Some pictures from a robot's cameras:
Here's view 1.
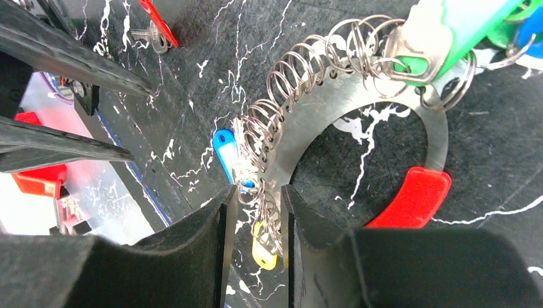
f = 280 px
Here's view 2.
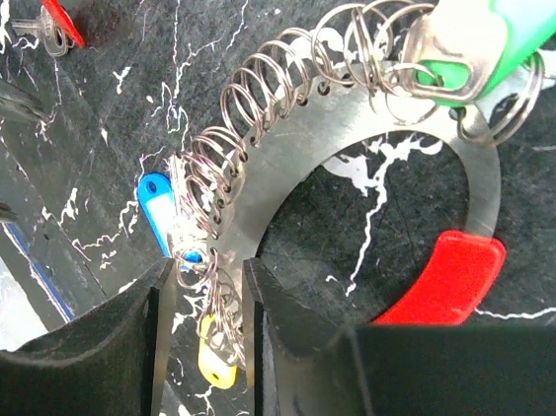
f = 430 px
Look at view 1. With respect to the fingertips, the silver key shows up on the right side of the frame.
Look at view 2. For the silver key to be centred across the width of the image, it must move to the left.
